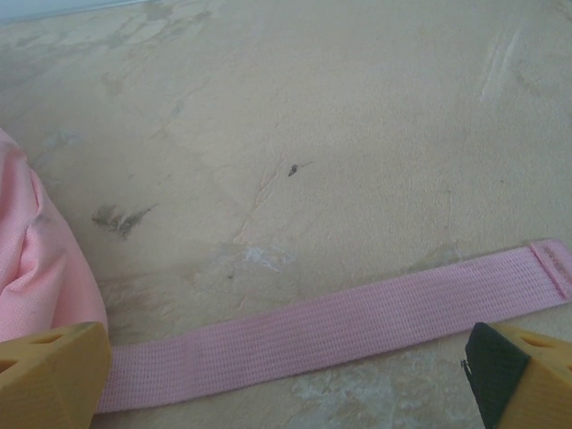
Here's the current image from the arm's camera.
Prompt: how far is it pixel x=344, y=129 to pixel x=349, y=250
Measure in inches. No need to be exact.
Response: 3 inches

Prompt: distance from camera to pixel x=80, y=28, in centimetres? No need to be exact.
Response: 34 centimetres

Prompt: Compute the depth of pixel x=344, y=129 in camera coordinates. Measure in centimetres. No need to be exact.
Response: 21 centimetres

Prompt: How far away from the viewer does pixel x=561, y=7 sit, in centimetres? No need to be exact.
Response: 26 centimetres

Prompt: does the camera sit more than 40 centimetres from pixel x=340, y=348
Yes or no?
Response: No

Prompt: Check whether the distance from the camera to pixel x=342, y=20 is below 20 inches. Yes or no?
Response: Yes

